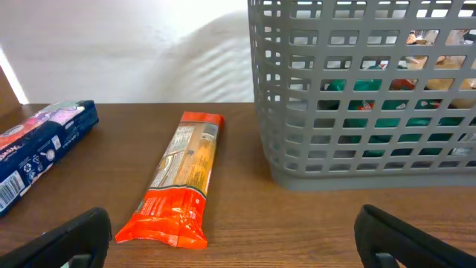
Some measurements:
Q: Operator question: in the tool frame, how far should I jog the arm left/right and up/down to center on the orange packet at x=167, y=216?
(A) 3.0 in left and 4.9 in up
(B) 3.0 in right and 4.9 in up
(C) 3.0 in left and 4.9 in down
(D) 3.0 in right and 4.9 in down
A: C
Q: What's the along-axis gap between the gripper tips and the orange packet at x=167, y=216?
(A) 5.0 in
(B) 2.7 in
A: A
